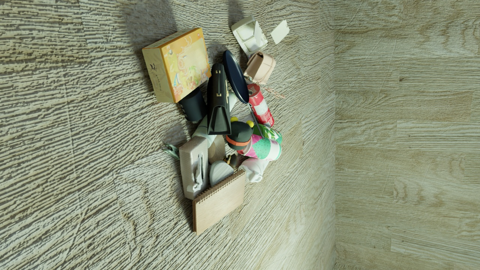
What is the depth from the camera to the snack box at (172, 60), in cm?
92.3
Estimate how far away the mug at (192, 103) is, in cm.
101.6
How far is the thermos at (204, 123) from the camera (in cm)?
113.0
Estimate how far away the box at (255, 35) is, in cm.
125.5
